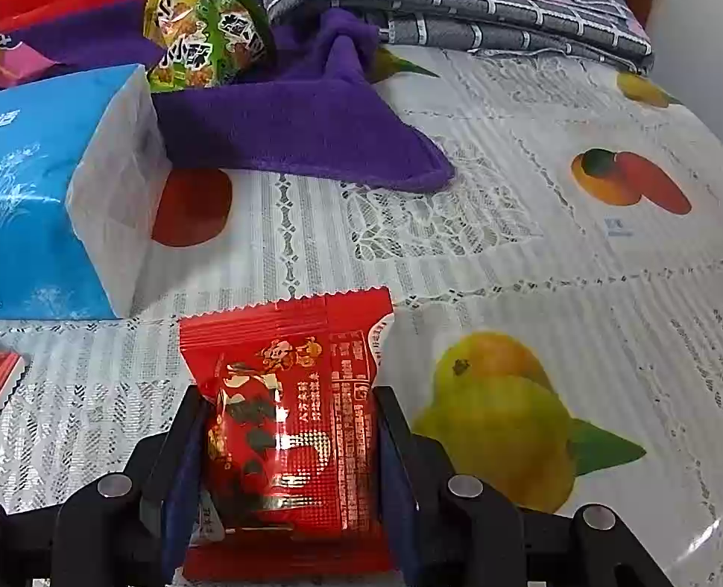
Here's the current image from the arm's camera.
Looking through the camera, the spot at pixel (468, 203) is about 18.6 centimeters away.
Looking through the camera, the spot at pixel (366, 405) is about 9.9 centimeters away.
Looking through the camera, the spot at pixel (408, 188) is about 18.5 centimeters away.
Looking through the camera, the spot at pixel (507, 451) is about 12.0 centimeters away.
